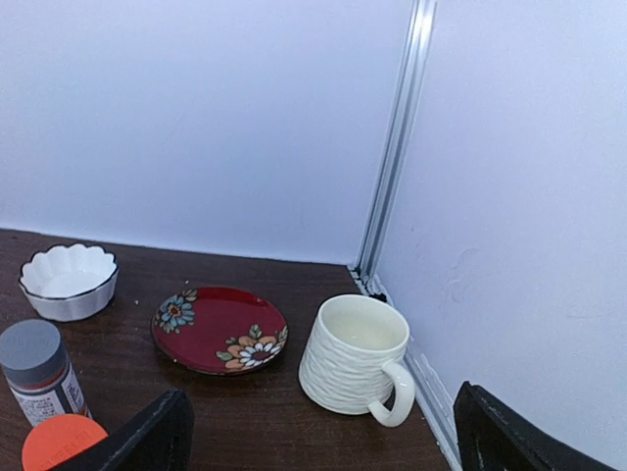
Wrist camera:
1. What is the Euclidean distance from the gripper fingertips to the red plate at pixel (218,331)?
303 mm
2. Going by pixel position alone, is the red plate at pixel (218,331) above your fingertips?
yes
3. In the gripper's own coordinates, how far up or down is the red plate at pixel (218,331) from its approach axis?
down 164 mm
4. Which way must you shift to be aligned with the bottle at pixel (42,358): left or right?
left
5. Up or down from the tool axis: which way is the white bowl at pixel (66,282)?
down
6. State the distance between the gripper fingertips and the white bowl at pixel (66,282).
442 mm
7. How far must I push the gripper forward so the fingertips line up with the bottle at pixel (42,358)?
40 mm
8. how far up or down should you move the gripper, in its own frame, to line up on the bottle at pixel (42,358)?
down 44 mm
